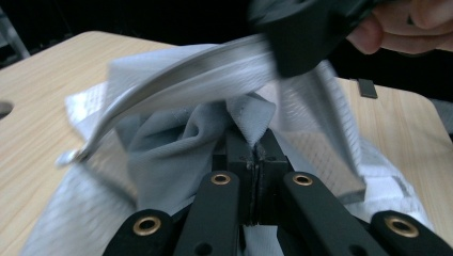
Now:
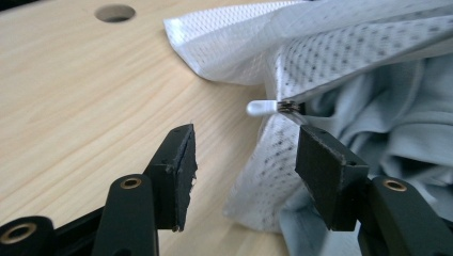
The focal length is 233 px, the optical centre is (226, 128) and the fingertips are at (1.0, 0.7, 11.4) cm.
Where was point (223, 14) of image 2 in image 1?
[119, 84]
